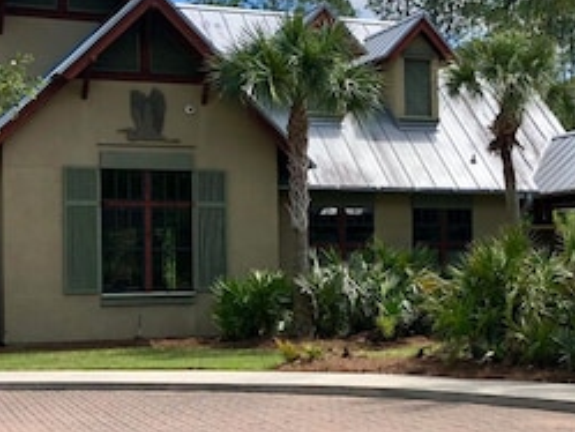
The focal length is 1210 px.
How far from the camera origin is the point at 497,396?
15.2 m

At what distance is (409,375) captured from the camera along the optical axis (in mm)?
18293

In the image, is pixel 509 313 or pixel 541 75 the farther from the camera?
pixel 541 75

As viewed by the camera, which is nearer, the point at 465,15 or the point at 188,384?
the point at 188,384

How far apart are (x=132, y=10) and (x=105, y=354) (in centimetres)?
688

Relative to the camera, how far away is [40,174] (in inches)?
1003

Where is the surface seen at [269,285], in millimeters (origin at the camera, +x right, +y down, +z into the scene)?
(-351, 1389, 24804)

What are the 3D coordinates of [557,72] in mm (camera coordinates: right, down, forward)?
(6282, -3344, 27754)

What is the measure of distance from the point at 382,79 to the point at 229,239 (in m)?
5.18

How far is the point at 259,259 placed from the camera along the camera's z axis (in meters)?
27.2

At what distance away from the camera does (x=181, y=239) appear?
1054 inches

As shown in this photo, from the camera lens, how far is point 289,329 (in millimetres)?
24525

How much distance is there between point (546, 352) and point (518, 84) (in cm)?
1011

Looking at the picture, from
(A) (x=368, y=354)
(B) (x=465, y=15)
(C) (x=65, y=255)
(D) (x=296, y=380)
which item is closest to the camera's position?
(D) (x=296, y=380)

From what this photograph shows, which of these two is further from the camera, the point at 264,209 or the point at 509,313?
the point at 264,209

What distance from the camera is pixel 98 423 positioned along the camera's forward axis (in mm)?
14402

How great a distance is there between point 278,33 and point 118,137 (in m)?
4.24

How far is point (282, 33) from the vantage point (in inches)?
950

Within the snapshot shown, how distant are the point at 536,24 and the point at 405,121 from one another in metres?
11.3

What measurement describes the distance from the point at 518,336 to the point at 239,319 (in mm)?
8128

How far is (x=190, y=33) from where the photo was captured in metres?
25.6

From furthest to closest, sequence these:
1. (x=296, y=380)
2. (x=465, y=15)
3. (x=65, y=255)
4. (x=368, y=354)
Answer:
(x=465, y=15)
(x=65, y=255)
(x=368, y=354)
(x=296, y=380)

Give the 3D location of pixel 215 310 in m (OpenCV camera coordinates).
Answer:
(-1.41, 1.90, 25.01)
